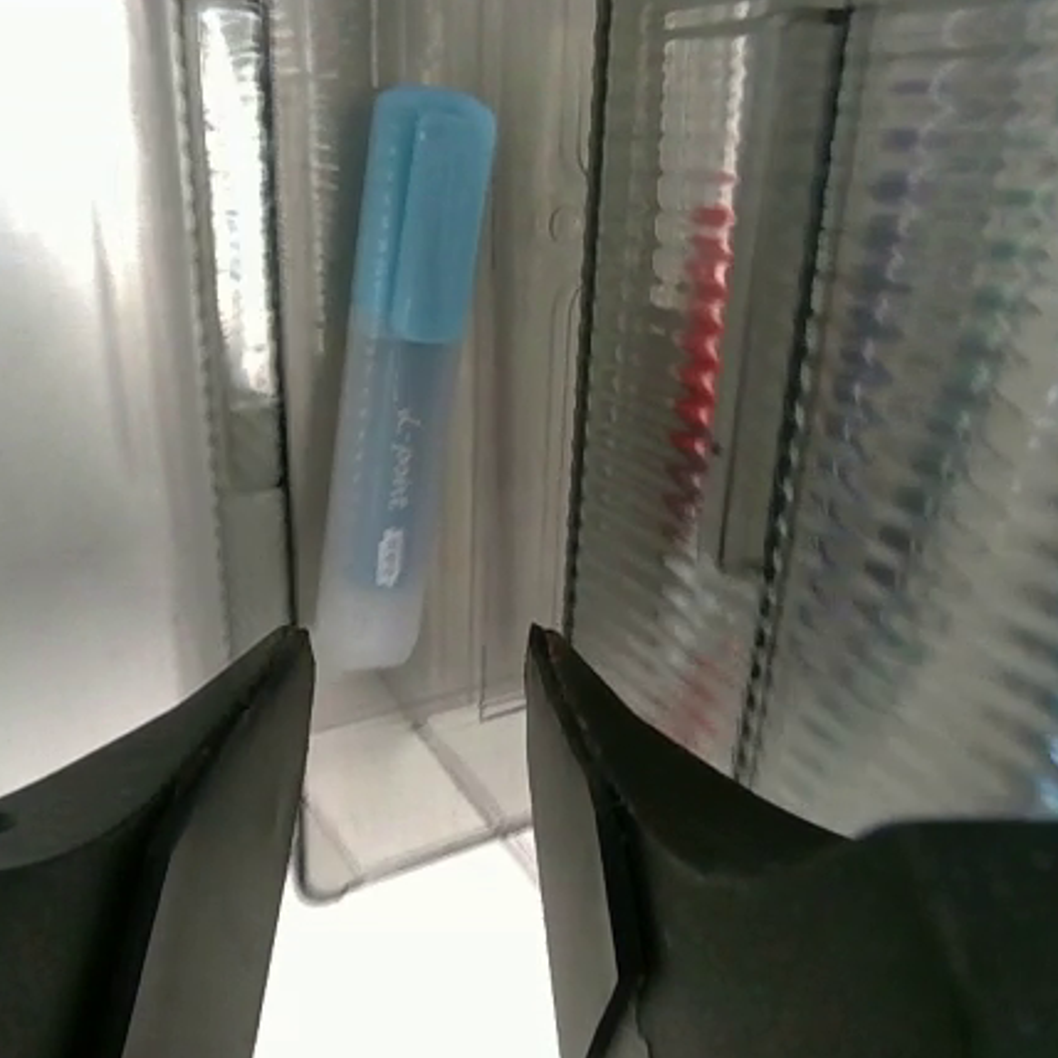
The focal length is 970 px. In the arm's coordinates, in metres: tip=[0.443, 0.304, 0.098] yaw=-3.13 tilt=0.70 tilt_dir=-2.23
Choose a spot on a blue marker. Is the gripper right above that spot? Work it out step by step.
Blue marker: at (433, 137)
Where the gripper would land: (268, 506)
Gap right in the picture ≈ 0.030 m
Gap up in the picture ≈ 0.076 m
Picture right, in the arm's axes = (cos(yaw), sin(yaw)) = (cos(-3.13), sin(-3.13)) = (-1.000, -0.012)
Picture up, in the arm's axes = (-sin(yaw), cos(yaw)) = (0.012, -1.000)
Move = gap right × picture right + gap up × picture up = 0.030 × (-1.000, -0.012) + 0.076 × (0.012, -1.000) = (-0.029, -0.076) m
Goal = tip + move = (0.443, 0.304) + (-0.029, -0.076) = (0.414, 0.228) m
Distance to move = √((-0.029)² + (-0.076)²) = 0.081 m
Lined up (within 0.02 m)? 0.081 ≥ 0.02, so no
